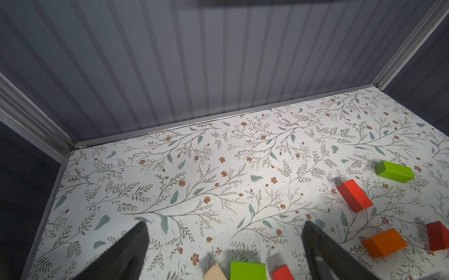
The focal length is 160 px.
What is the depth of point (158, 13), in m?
0.319
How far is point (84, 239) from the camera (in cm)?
30.6
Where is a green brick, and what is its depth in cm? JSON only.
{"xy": [394, 171], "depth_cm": 38.2}
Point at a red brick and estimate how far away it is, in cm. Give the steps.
Position in the image: (354, 195)
Edges: (347, 202), (362, 190)
Size in pixels = sqrt((362 - 347)^2 + (202 - 190)^2) = 19 px
Actual size: about 4.1 cm
Distance from the camera = focal length * actual size / size in pixels = 160 * 4.1 / 19 = 34.5 cm
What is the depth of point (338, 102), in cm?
58.4
